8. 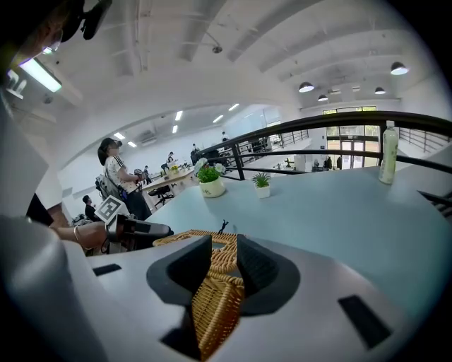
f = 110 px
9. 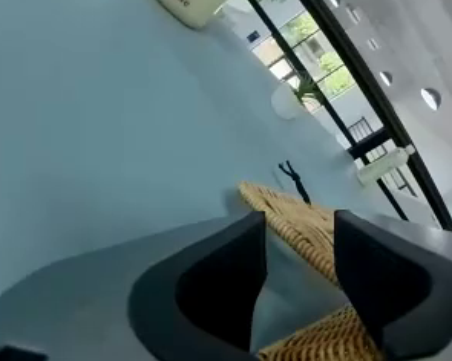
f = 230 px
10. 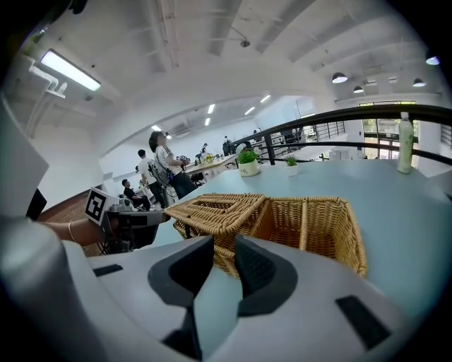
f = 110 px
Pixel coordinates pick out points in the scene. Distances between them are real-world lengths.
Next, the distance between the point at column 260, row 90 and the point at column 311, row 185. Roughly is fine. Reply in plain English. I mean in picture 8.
Estimated: 4590 millimetres.
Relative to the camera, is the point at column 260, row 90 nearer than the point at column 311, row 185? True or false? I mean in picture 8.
false
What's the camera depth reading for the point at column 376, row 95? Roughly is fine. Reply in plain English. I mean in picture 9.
About 765 millimetres from the camera.
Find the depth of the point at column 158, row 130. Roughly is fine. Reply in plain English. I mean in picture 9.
It's 172 millimetres away.
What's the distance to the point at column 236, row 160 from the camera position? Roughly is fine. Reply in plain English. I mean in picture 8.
1400 millimetres or so.
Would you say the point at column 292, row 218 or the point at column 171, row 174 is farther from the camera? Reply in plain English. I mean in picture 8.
That's the point at column 171, row 174.
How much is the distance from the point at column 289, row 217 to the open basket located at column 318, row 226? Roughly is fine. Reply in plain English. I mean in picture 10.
About 58 millimetres apart.
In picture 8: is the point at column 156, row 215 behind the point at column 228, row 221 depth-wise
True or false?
true
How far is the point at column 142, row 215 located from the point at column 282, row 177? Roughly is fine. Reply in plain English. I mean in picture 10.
Close to 500 millimetres.
